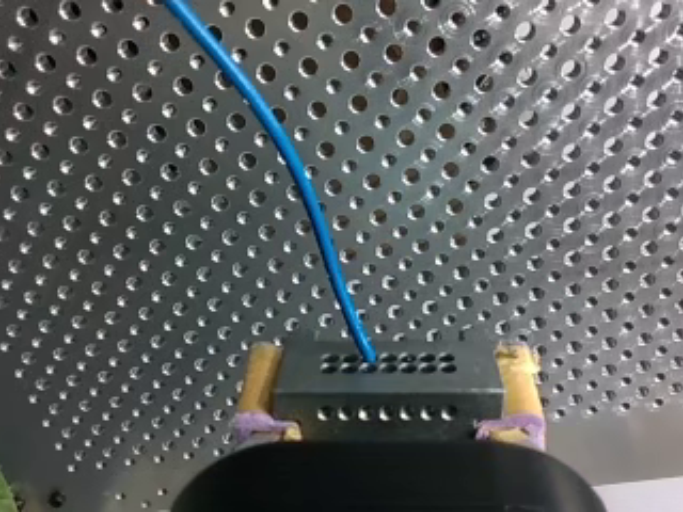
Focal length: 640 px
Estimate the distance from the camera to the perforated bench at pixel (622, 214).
The perforated bench at pixel (622, 214) sits about 32.8 cm away.
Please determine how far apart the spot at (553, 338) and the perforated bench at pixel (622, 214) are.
8.4 cm or so.
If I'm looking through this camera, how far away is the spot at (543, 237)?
Somewhere near 33.7 cm.
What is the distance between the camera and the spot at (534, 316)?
Approximately 36.0 cm.
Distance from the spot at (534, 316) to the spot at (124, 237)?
~22.9 cm
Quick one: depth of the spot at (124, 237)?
Estimated at 35.0 cm.
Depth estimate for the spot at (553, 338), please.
Roughly 36.9 cm.
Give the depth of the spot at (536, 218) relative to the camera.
Around 33.2 cm.
